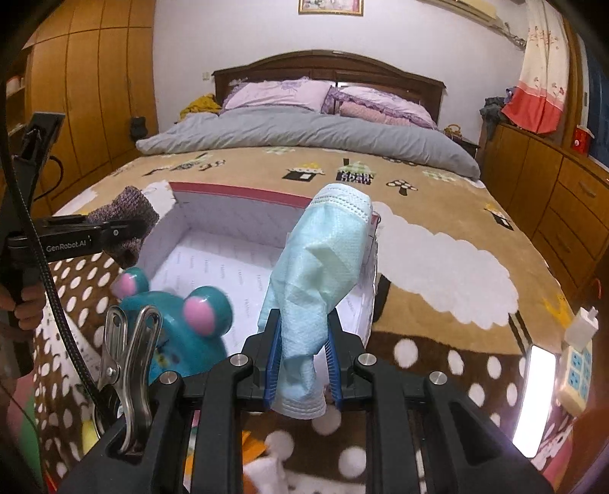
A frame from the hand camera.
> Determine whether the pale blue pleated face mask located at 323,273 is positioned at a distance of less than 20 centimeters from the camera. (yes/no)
yes
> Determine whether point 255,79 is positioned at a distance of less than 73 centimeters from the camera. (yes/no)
no
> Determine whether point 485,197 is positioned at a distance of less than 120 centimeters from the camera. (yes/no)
yes
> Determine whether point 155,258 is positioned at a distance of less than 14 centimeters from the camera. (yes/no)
no
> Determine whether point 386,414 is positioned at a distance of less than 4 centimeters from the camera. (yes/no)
no
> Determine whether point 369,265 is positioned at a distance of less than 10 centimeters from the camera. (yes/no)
no
